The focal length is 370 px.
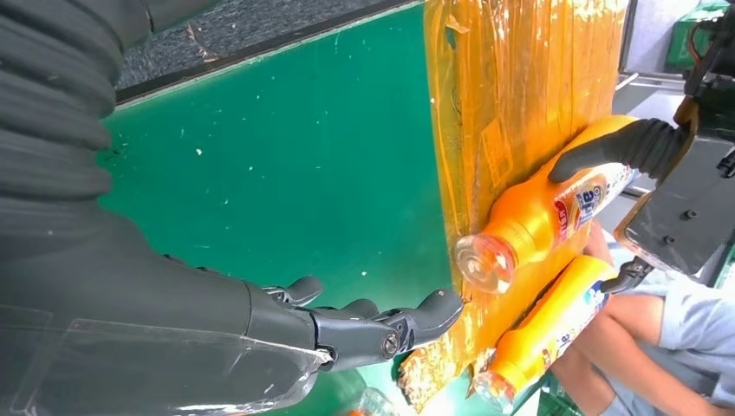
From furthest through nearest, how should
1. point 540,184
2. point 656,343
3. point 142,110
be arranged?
point 656,343
point 540,184
point 142,110

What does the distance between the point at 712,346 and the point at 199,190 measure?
2.441ft

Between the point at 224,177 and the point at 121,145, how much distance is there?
0.180ft

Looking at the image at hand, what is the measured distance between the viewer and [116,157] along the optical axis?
0.615ft

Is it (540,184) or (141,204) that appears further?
(540,184)

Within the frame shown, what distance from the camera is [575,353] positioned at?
27.14 inches

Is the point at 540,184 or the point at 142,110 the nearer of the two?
the point at 142,110

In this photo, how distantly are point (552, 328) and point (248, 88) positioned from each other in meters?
0.524

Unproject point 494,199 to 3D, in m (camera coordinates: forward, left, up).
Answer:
(0.404, -0.139, 0.014)

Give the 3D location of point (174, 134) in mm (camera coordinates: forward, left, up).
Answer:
(200, 103, 42)

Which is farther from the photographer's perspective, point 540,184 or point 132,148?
point 540,184

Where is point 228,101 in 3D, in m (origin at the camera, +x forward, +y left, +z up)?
(0.211, 0.078, 0.063)

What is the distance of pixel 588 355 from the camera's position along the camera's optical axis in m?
0.661

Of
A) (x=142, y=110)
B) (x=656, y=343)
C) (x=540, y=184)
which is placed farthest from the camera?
(x=656, y=343)

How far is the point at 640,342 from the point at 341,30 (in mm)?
689

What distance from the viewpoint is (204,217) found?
226 millimetres

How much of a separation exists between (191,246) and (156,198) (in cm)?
3.7

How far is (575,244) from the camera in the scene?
0.607 metres

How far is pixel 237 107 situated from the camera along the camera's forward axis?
0.706 feet

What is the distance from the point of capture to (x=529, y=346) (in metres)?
0.529

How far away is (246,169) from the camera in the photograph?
9.13 inches

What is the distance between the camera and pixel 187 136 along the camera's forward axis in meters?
0.205

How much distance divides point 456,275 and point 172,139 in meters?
0.326
